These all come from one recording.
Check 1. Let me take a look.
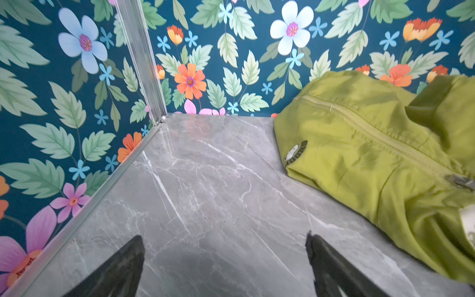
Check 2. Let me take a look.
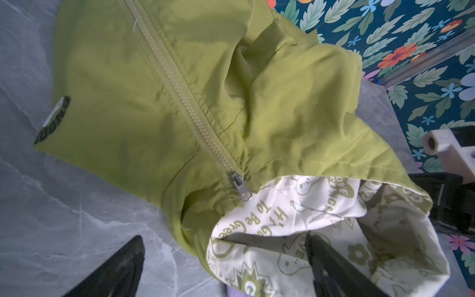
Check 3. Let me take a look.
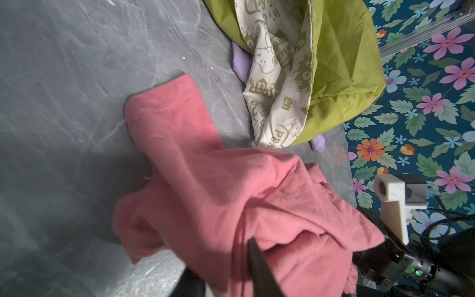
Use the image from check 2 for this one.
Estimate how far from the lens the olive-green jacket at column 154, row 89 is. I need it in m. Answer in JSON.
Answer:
{"result_m": 0.151}
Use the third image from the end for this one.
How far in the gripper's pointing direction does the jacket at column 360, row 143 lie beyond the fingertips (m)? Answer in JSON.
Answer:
{"result_m": 0.148}
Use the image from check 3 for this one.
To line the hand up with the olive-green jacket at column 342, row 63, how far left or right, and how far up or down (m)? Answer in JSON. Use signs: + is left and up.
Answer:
{"left_m": -0.155, "up_m": 0.085}
